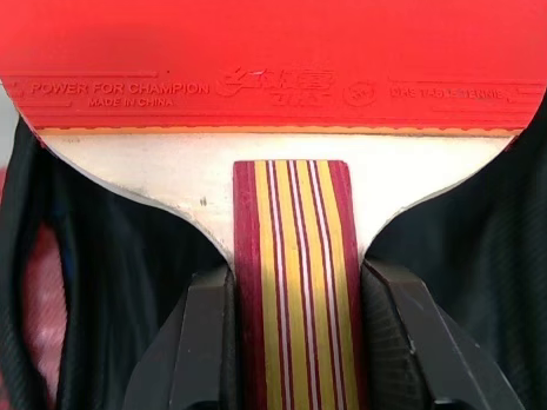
Can you tell how far point (442, 345) is from the camera?
[A] 3.2 cm [B] 6.6 cm [C] 28.7 cm [D] 13.8 cm
B
Can you tell how far point (458, 143) is from the camera?
[A] 17.2 cm [B] 11.0 cm [C] 7.1 cm
B
Can you tell how far the table tennis paddle at (266, 30) is from the camera?
[A] 6.8 cm [B] 11.1 cm
B
